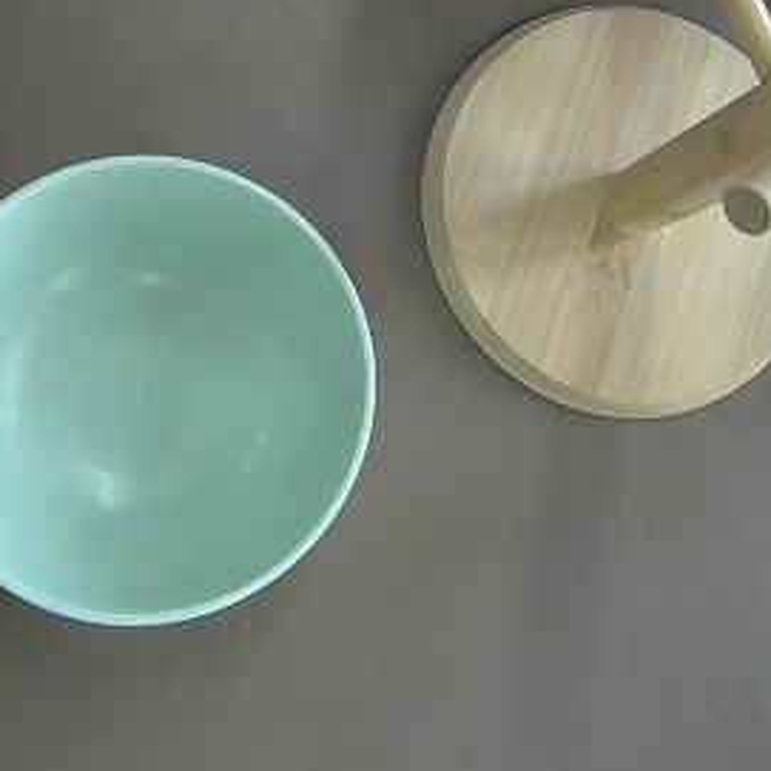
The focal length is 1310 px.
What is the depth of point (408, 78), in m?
0.475
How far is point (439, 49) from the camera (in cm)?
47.9
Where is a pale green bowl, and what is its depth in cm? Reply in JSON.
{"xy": [137, 376], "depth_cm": 42.2}
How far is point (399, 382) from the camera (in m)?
0.452
